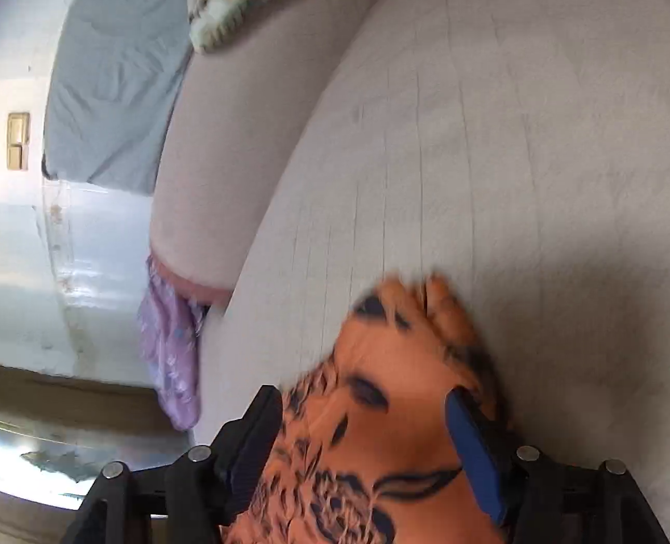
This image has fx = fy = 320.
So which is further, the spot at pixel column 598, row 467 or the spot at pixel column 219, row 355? the spot at pixel column 219, row 355
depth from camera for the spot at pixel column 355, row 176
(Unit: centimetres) approximately 20.4cm
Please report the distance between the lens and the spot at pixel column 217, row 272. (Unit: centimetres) approximately 47.3cm
